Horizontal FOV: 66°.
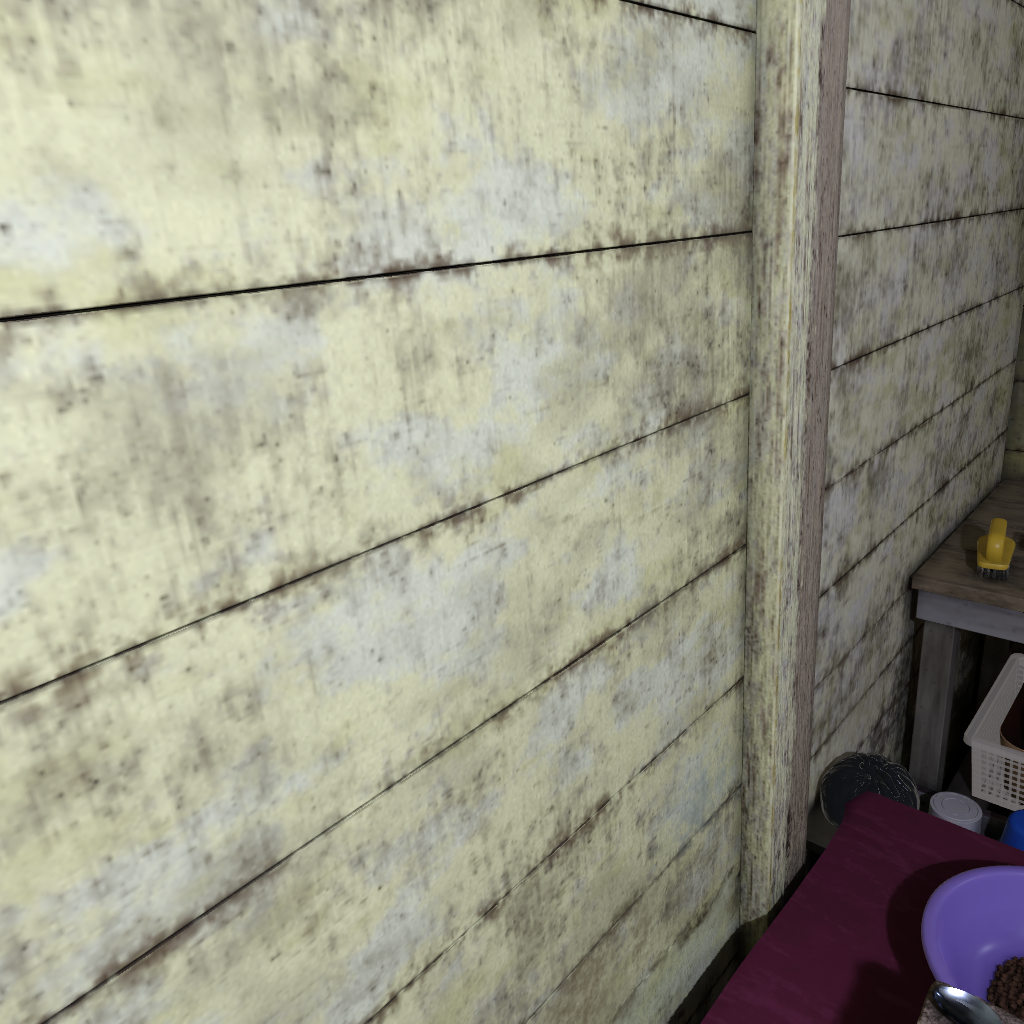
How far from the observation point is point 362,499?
473mm

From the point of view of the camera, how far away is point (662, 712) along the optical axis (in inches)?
31.47

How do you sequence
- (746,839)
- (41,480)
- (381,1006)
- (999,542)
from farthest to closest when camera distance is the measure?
(999,542) > (746,839) > (381,1006) > (41,480)

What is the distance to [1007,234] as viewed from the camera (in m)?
1.614

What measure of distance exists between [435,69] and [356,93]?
0.062 meters

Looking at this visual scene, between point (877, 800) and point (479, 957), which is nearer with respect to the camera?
point (479, 957)

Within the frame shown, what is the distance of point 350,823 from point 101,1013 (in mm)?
161

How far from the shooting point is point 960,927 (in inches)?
35.68

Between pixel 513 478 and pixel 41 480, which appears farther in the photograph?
pixel 513 478

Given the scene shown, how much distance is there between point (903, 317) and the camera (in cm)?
123.4

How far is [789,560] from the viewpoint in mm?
872

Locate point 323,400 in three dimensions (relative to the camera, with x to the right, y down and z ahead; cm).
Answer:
(-10.6, -6.3, 44.1)

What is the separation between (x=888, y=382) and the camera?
1.233 metres

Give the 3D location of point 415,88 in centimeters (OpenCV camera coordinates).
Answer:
(-5.6, -24.4, 45.2)

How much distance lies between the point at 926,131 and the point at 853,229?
0.292 meters

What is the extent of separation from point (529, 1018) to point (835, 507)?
792mm

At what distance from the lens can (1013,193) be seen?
1597 mm

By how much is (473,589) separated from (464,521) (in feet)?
0.172

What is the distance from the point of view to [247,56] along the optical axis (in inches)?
14.90

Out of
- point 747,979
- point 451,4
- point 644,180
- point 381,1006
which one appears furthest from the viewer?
point 747,979

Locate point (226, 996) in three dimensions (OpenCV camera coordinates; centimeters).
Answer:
(-16.8, 28.6, 46.3)

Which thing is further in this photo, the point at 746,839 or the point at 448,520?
the point at 746,839

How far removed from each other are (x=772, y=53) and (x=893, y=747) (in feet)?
4.638
